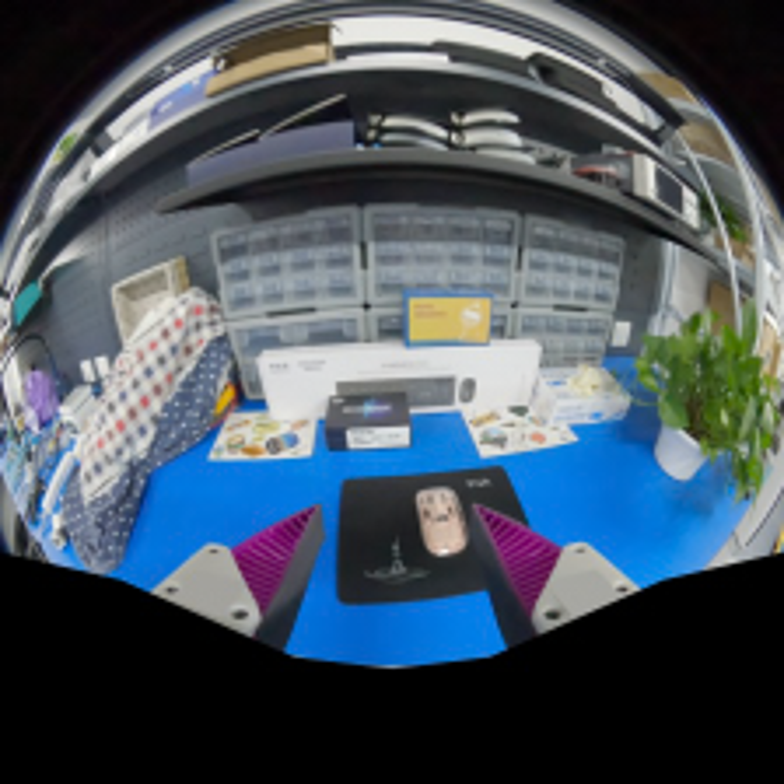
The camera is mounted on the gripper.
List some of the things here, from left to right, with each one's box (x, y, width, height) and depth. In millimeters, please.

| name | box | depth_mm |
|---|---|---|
| sticker sheet | [210, 413, 105, 49] | 557 |
| clear plastic drawer cabinet | [214, 206, 150, 112] | 503 |
| clear plastic drawer cabinet | [228, 308, 136, 91] | 569 |
| cardboard box | [256, 340, 286, 80] | 562 |
| small black box | [326, 392, 84, 60] | 506 |
| black mouse pad | [336, 466, 192, 140] | 348 |
| clear plastic drawer cabinet | [364, 206, 154, 98] | 495 |
| clear plastic drawer cabinet | [368, 304, 146, 39] | 567 |
| yellow box | [402, 290, 92, 56] | 500 |
| pink computer mouse | [416, 486, 53, 70] | 363 |
| sticker sheet | [462, 406, 116, 52] | 551 |
| clear plastic drawer cabinet | [514, 308, 98, 60] | 608 |
| clear plastic drawer cabinet | [518, 217, 108, 95] | 515 |
| cardboard box | [528, 368, 102, 59] | 533 |

